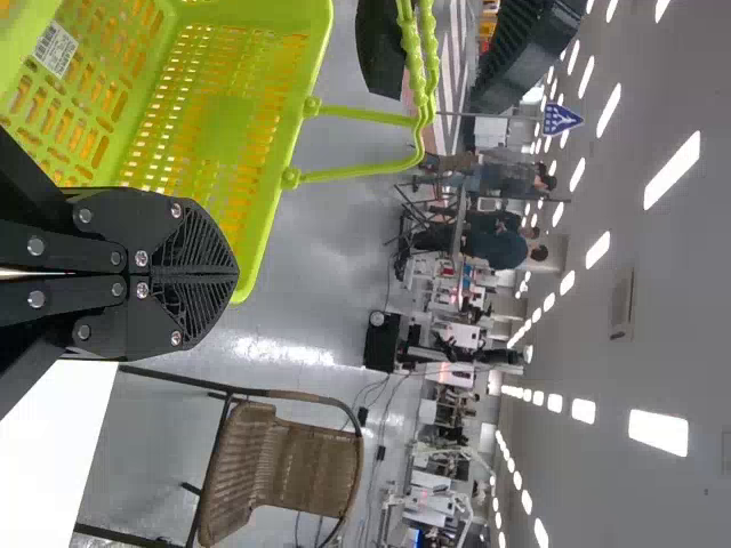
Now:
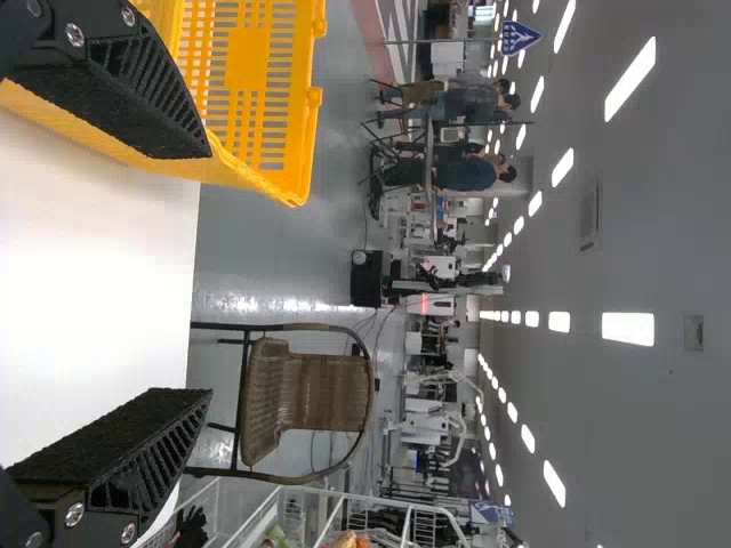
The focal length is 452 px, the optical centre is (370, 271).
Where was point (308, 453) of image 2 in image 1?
[292, 527]
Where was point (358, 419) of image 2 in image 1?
[339, 503]
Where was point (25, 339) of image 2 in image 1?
out of view
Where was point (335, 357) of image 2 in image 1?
[323, 430]
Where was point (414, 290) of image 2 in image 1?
[430, 359]
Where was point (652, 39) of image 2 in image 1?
[697, 133]
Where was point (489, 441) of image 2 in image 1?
[499, 529]
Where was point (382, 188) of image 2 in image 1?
[409, 251]
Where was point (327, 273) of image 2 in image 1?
[340, 332]
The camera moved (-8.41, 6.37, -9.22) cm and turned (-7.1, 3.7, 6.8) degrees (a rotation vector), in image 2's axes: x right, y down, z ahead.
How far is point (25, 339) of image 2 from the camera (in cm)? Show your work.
Same point in image 1: out of view, so can't triangulate
Estimated depth ≈ 39.6 cm
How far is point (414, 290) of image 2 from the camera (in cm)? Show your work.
Same point in image 1: (430, 359)
Lens distortion: small
Without the rotation = (430, 359) rotated by (7.1, -3.7, -6.8) degrees = (406, 296)
Disparity in x = 406 - 414 = -8 px, too small to triangulate
Estimated depth ≈ 471.1 cm
